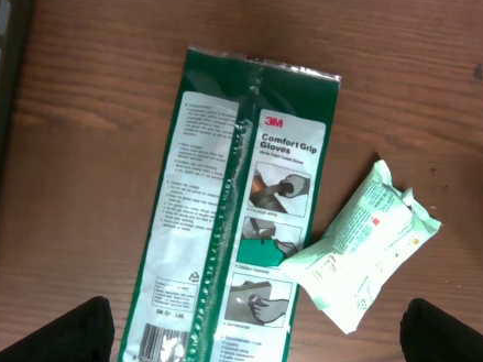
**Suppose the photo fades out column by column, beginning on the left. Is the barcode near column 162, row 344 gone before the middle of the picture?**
yes

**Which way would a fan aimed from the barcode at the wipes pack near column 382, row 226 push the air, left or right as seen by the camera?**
right

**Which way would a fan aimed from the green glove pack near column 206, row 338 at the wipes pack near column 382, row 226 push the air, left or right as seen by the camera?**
right

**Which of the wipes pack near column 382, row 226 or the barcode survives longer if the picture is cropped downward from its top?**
the barcode

